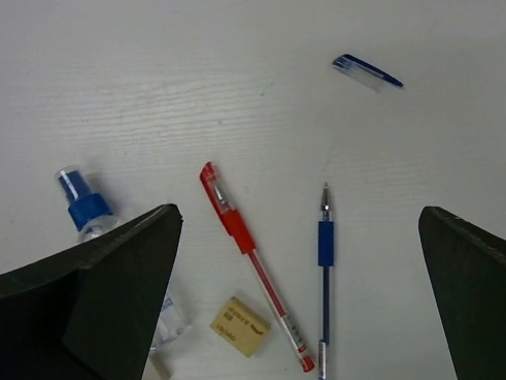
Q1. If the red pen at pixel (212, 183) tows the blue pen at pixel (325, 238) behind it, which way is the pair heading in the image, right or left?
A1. Left.

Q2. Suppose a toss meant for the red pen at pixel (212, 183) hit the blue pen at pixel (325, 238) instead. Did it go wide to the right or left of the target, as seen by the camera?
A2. Right.

